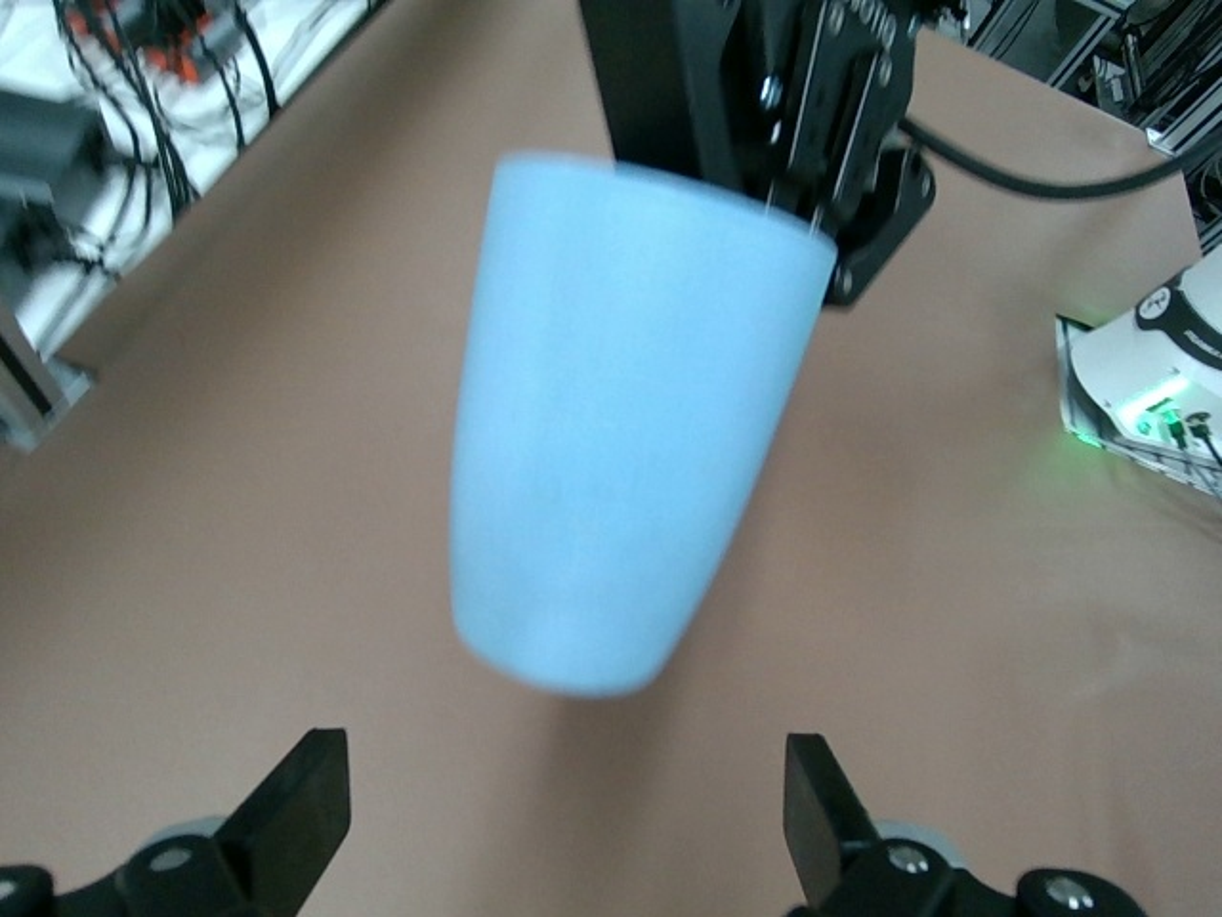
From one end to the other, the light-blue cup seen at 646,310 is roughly 0.152 meters.
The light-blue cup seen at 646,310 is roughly 0.092 meters across.
